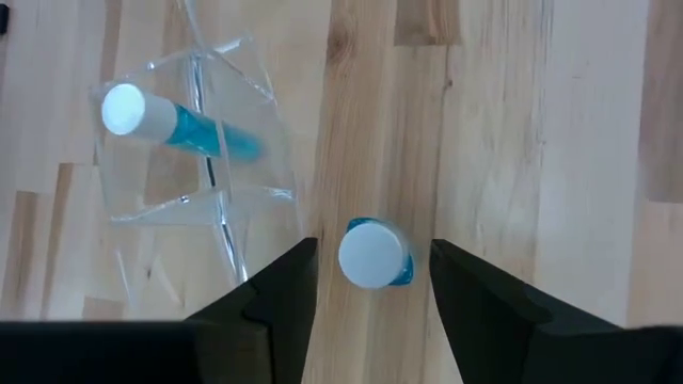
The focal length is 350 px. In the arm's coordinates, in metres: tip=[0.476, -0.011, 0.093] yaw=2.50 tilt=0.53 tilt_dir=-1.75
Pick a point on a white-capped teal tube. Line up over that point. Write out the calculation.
White-capped teal tube: at (372, 256)
Spot straight below the gripper: (377, 249)
Error right in the image ≈ -0.002 m
Error up in the image ≈ -0.003 m
Image right, in the arm's axes = (cos(yaw), sin(yaw)) = (cos(2.50), sin(2.50)) = (-0.801, 0.598)
Image up, in the arm's axes = (-sin(yaw), cos(yaw)) = (-0.598, -0.801)
Move = error right * image right + error up * image up = -0.002 * (-0.801, 0.598) + (-0.003) * (-0.598, -0.801) = (0.003, 0.001) m
Goal = tip + move = (0.476, -0.011) + (0.003, 0.001) = (0.479, -0.010) m
Distance to move = sqrt(0.003^2 + 0.001^2) = 0.003 m
Lined up before the move (within 0.02 m)? 0.003 < 0.02, so yes
